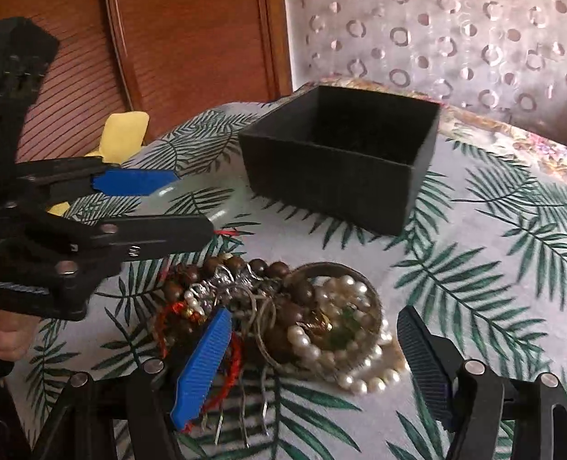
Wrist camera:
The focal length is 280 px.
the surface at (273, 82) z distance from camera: 127.9 cm
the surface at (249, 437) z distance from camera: 10.5 cm
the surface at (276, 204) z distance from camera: 22.2 cm
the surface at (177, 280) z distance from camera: 16.1 cm
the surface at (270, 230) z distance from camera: 20.2 cm
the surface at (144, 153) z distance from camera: 35.4 cm
